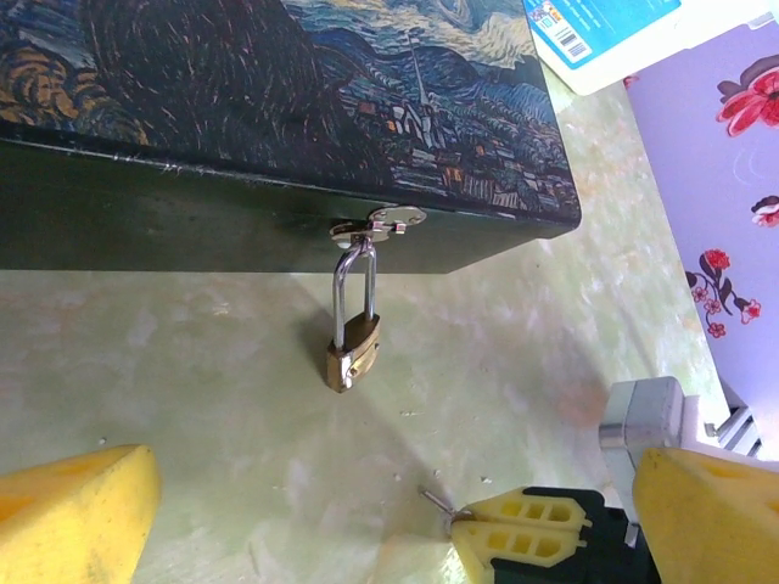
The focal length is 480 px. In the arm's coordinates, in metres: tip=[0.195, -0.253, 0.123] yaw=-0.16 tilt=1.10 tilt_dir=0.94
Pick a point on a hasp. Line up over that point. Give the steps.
Hasp: at (379, 222)
Going straight down, the gripper lands at: (195, 461)
Offset right in the picture ≈ 0.021 m
Offset up in the picture ≈ 0.073 m
Picture right, in the arm's axes = (cos(yaw), sin(yaw)) = (cos(-0.16), sin(-0.16)) = (0.987, -0.159)
Picture up, in the arm's axes = (-sin(yaw), cos(yaw)) = (0.159, 0.987)
Move = offset right × picture right + offset up × picture up = 0.021 × (0.987, -0.159) + 0.073 × (0.159, 0.987) = (0.032, 0.069) m
Target = tip + move = (0.195, -0.253) + (0.032, 0.069) = (0.227, -0.184) m
Distance to move = √(0.032² + 0.069²) = 0.076 m
Lined up before the move (within 0.02 m)? 0.076 ≥ 0.02, so no
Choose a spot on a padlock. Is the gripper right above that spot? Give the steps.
Padlock: at (353, 348)
Going straight down, the gripper lands at: (195, 461)
Offset right in the picture ≈ 0.047 m
Offset up in the picture ≈ 0.045 m
Picture right, in the arm's axes = (cos(yaw), sin(yaw)) = (cos(-0.16), sin(-0.16)) = (0.987, -0.159)
Picture up, in the arm's axes = (-sin(yaw), cos(yaw)) = (0.159, 0.987)
Move = offset right × picture right + offset up × picture up = 0.047 × (0.987, -0.159) + 0.045 × (0.159, 0.987) = (0.054, 0.037) m
Target = tip + move = (0.195, -0.253) + (0.054, 0.037) = (0.249, -0.216) m
Distance to move = √(0.054² + 0.037²) = 0.065 m
Lined up (within 0.02 m)? 0.065 ≥ 0.02, so no
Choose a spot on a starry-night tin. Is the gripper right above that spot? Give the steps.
Starry-night tin: at (242, 110)
Going straight down, the gripper lands at: (195, 461)
Offset right in the picture ≈ -0.034 m (as if seen from straight overhead; perspective puts the point's pixel right of the landing spot)
Offset up in the picture ≈ 0.079 m
Picture right, in the arm's axes = (cos(yaw), sin(yaw)) = (cos(-0.16), sin(-0.16)) = (0.987, -0.159)
Picture up, in the arm's axes = (-sin(yaw), cos(yaw)) = (0.159, 0.987)
Move = offset right × picture right + offset up × picture up = -0.034 × (0.987, -0.159) + 0.079 × (0.159, 0.987) = (-0.021, 0.083) m
Target = tip + move = (0.195, -0.253) + (-0.021, 0.083) = (0.174, -0.170) m
Distance to move = √((-0.021)² + 0.083²) = 0.086 m
Lined up (within 0.02 m)? 0.086 ≥ 0.02, so no
